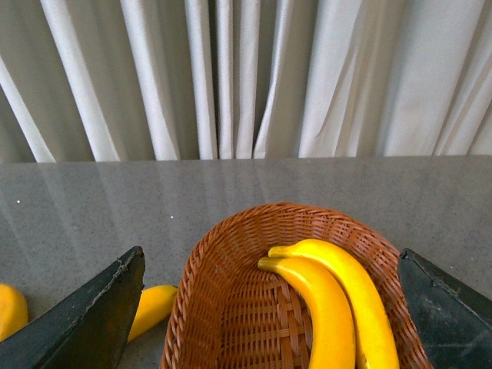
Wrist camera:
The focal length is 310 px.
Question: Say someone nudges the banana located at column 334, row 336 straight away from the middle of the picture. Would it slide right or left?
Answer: right

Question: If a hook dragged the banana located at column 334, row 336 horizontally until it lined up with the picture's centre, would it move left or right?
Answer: left

